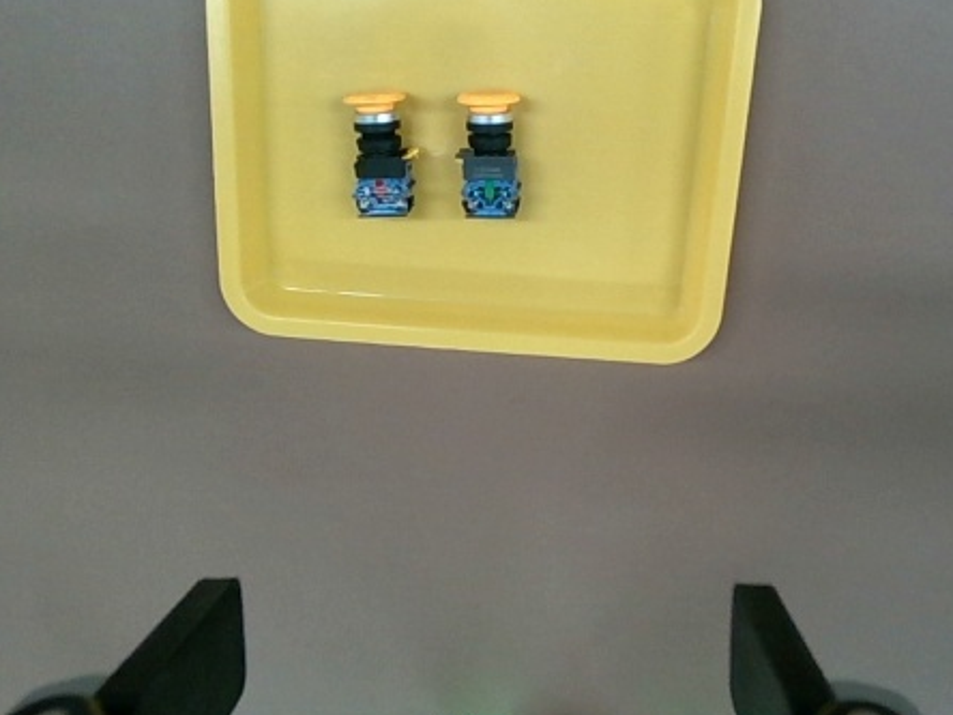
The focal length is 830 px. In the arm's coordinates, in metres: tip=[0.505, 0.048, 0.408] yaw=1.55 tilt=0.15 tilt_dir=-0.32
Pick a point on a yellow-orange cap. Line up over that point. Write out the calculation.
Yellow-orange cap: pixel (484, 104)
Spot straight below the gripper: (557, 231)
Offset right in the picture ≈ -0.044 m
Offset up in the picture ≈ 0.086 m
Picture right, in the arm's axes = (cos(yaw), sin(yaw)) = (cos(1.55), sin(1.55)) = (0.021, 1.000)
Picture up, in the arm's axes = (-sin(yaw), cos(yaw)) = (-1.000, 0.021)
Move = offset right · picture right + offset up · picture up = -0.044 · (0.021, 1.000) + 0.086 · (-1.000, 0.021) = (-0.087, -0.042) m
New position = tip + move = (0.505, 0.048) + (-0.087, -0.042) = (0.418, 0.006) m
Distance to move = √((-0.087)² + (-0.042)²) = 0.097 m
Lined up before the move (within 0.02 m)? 0.097 ≥ 0.02, so no
